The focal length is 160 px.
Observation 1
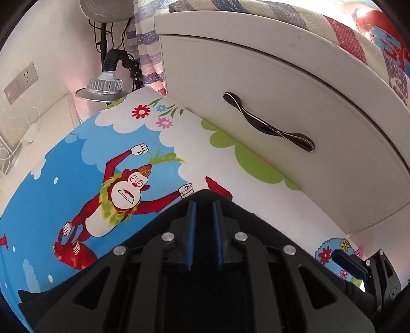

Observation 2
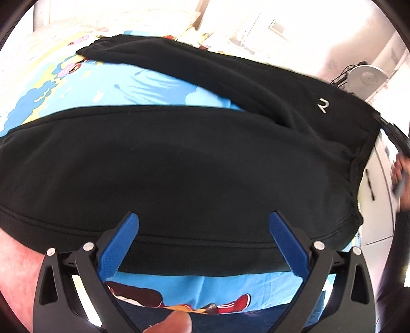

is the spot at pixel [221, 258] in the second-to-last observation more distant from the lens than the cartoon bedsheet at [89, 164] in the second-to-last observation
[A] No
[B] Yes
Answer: [A]
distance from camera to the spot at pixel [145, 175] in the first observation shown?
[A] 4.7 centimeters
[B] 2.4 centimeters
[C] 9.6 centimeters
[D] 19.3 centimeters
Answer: [D]
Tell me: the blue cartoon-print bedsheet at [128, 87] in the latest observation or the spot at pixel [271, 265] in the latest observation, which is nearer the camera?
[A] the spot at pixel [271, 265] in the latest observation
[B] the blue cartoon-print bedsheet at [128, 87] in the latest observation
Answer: [A]
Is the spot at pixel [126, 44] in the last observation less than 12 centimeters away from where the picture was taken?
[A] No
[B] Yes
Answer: [A]
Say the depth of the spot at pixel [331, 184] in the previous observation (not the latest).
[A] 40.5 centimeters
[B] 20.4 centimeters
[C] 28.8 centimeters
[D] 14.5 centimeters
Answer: [D]
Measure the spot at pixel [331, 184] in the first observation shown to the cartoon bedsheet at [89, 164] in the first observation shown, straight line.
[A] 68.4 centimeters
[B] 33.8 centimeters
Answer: [B]
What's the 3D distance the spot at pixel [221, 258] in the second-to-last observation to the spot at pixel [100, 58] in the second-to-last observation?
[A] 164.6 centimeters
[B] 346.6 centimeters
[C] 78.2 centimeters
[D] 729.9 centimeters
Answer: [C]
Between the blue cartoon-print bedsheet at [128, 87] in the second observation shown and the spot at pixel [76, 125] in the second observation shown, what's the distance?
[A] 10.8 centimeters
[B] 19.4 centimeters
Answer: [A]
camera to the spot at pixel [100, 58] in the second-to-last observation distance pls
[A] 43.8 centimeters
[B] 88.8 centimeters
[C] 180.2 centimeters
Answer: [A]
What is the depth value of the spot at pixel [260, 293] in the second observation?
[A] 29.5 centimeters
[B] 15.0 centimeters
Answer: [B]
